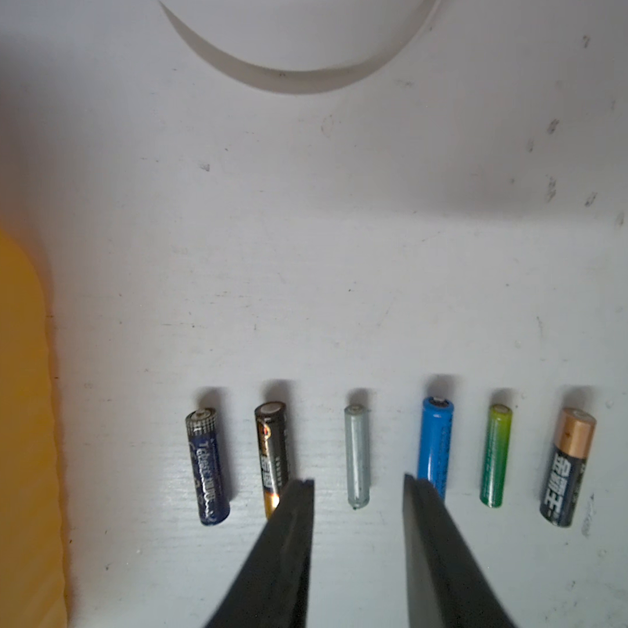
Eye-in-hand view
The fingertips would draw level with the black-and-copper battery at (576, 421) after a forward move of 6.7cm.
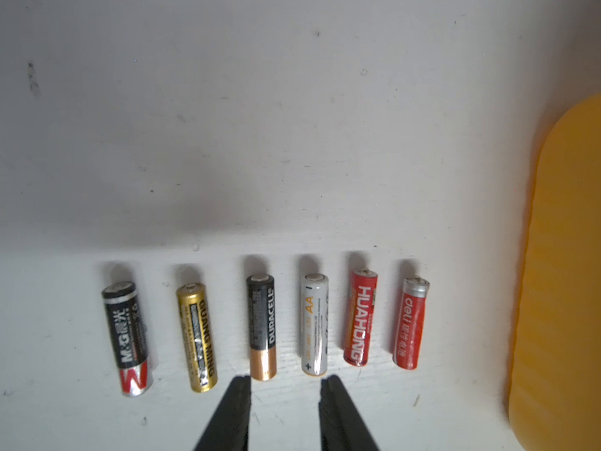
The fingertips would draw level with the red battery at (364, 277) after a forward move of 5.7cm.
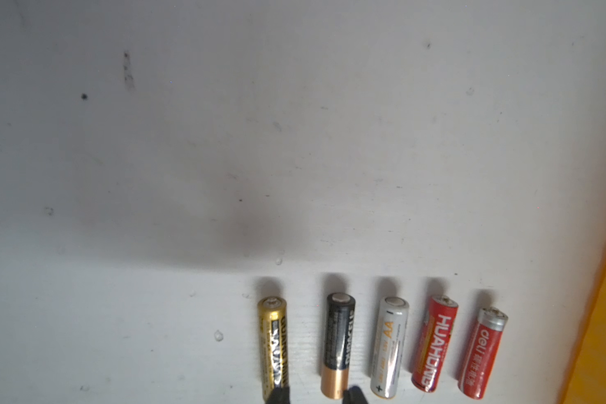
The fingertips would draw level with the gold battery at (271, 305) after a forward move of 3.7cm.
